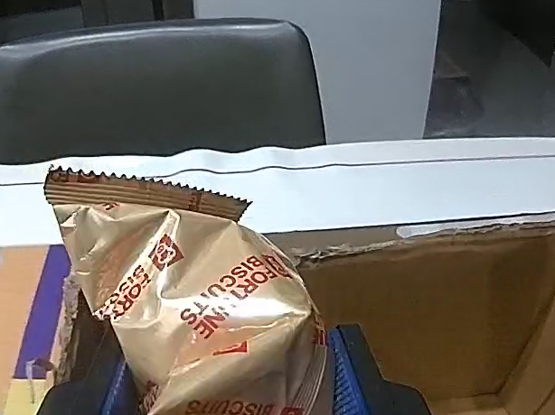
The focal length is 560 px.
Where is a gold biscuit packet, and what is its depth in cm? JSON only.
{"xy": [206, 306], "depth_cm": 9.8}
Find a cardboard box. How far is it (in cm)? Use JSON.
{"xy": [533, 342], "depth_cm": 26.7}
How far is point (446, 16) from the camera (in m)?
2.952
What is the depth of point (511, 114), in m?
2.042
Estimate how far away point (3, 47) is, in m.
0.558
